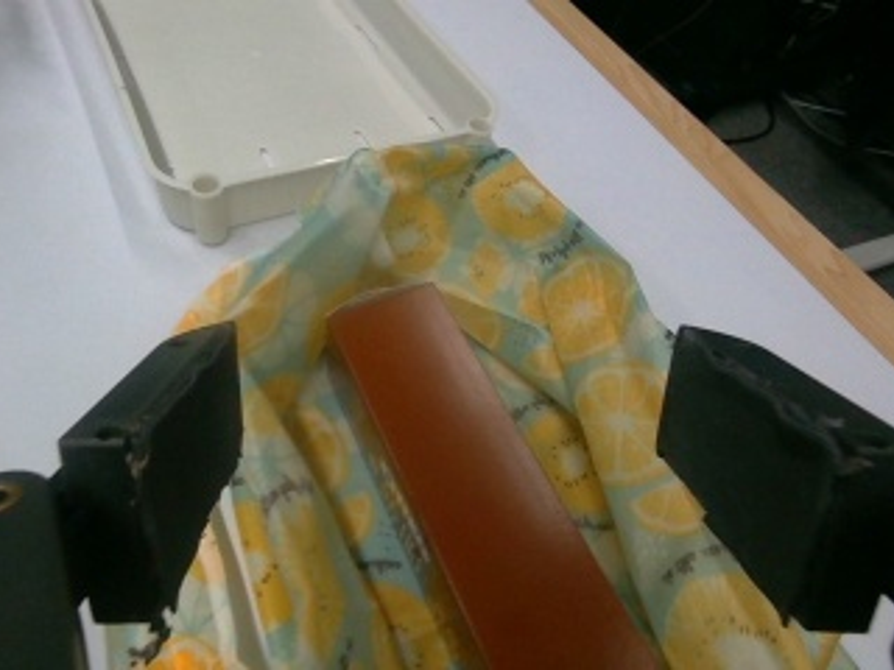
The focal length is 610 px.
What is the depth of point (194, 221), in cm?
31.3
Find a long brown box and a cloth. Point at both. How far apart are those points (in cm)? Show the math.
Long brown box: pixel (546, 615), depth ≈ 18.8 cm
Cloth: pixel (428, 213), depth ≈ 30.5 cm
Difference across the image ≈ 15.1 cm
Depth difference = 30.5 - 18.8 = 11.7 cm
Distance = √(difference across the image² + depth difference²) = √(15.1² + 11.7²) = 19.1 cm
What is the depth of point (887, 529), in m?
0.064
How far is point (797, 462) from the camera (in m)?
0.068
